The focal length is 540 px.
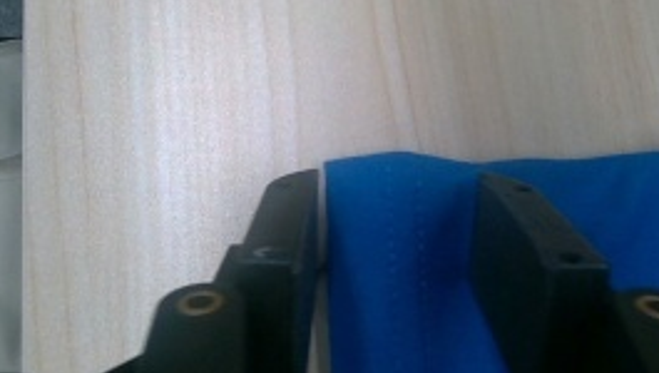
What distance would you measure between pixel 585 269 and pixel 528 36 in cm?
7.4

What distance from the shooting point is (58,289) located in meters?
0.11

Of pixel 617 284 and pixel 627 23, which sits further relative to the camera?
pixel 627 23

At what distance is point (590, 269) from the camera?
0.07 metres

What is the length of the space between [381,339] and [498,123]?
2.22 inches

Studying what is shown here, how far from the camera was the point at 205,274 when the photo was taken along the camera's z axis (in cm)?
11.2

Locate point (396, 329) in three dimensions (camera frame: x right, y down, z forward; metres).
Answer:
(0.011, 0.023, 0.089)

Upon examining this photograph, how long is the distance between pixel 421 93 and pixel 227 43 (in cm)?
4.5

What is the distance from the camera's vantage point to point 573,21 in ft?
0.40

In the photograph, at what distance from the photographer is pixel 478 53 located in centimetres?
12.1

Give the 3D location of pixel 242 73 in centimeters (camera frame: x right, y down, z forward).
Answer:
(-1.9, -2.5, 12.1)

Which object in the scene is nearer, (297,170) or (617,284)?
(617,284)

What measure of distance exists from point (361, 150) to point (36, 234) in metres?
0.07

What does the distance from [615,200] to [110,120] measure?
10.3 cm

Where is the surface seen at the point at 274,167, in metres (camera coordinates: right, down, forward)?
(-0.012, -0.004, 0.116)

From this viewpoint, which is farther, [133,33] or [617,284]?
[133,33]

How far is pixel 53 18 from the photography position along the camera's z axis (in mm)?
123

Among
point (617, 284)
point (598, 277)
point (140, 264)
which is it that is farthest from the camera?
point (140, 264)

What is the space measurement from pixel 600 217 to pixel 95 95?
0.347ft

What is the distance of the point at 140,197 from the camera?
0.379 feet

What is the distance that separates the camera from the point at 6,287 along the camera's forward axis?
0.917 ft

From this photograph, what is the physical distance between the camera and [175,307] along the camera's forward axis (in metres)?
0.07

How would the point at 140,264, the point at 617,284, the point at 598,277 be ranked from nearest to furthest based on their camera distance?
the point at 598,277 → the point at 617,284 → the point at 140,264
